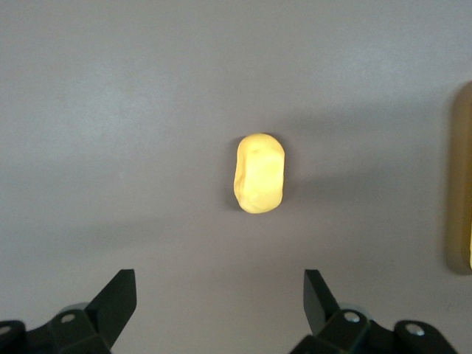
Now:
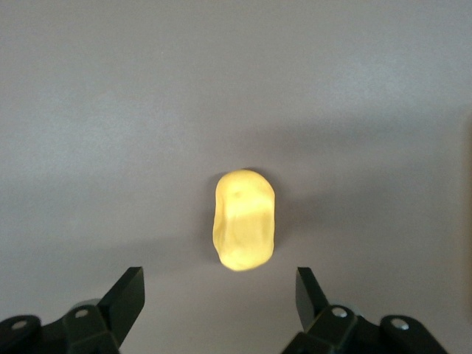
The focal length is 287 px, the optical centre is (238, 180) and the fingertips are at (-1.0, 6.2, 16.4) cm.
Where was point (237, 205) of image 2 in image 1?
[255, 160]
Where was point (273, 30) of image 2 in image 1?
[288, 19]
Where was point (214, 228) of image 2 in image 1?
[235, 179]
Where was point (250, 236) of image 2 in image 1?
[265, 184]
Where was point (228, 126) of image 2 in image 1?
[249, 98]
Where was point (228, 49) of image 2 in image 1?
[250, 34]
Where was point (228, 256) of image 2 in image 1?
[246, 201]
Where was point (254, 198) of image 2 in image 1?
[269, 155]
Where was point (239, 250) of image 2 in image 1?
[255, 196]
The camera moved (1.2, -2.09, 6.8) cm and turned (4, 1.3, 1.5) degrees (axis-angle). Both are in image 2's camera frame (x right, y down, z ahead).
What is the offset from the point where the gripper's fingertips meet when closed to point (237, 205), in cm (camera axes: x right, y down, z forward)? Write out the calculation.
Same point in image 1: (255, 160)
Lens distortion: small
Without the rotation = (255, 160) rotated by (-4, -1.3, -1.5) degrees = (248, 180)
Disparity in y = 180 - 205 = -25 px
Pixels from centre = 180 - 180 = 0 px
Depth = (focal length × move down - pixels from centre × move ahead) / disparity = (287 × (-2.09) - 0 × 6.8) / (-25) = (-599.83 - 0) / (-25) = -599.83 / (-25) = 24.0 cm
Right of the camera = (x - centre x) × depth / focal length = (237 - 238) × 24.0 / 287 = -0.1 cm
Down from the camera = (y - centre y) × depth / focal length = (205 - 180) × 24.0 / 287 = 2.1 cm
Offset = (right, down, depth) - fingertips = (-0.1, 2.1, 24.0) - (-1.0, 6.2, 16.4) = (0.9, -4.1, 7.6) cm
Is that point where the fingertips would close? no
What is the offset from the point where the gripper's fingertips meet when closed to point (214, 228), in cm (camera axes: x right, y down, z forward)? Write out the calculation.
Same point in image 1: (235, 179)
Lens distortion: small
Without the rotation = (235, 179) rotated by (-4, -1.3, -1.5) degrees = (229, 199)
Disparity in y = 199 - 228 = -29 px
Pixels from centre = 199 - 180 = 19 px
Depth = (focal length × move down - pixels from centre × move ahead) / disparity = (287 × (-2.09) - 19 × 6.8) / (-29) = (-599.83 - 129.2) / (-29) = -729.03 / (-29) = 25.1 cm
Right of the camera = (x - centre x) × depth / focal length = (214 - 238) × 25.1 / 287 = -2.1 cm
Down from the camera = (y - centre y) × depth / focal length = (228 - 180) × 25.1 / 287 = 4.2 cm
Offset = (right, down, depth) - fingertips = (-2.1, 4.2, 25.1) - (-1.0, 6.2, 16.4) = (-1.1, -2.0, 8.7) cm
Is that point where the fingertips would close? no
